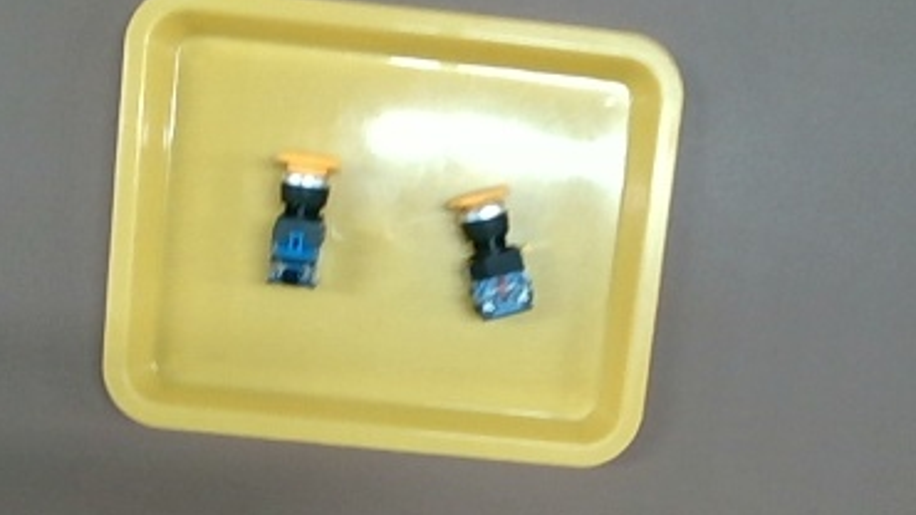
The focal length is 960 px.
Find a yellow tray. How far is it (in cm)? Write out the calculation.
Position in the image: (434, 107)
Edge pixels: (114, 199), (658, 257)
Span in the image = sqrt((658 - 114)^2 + (257 - 199)^2) = 547 px
Actual span ≈ 33.0 cm
Distance = focal length * actual span / span in the image = 960 * 33.0 / 547 = 57.9 cm
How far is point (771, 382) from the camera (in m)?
0.617
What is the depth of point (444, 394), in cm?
61.6
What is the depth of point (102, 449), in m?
0.616
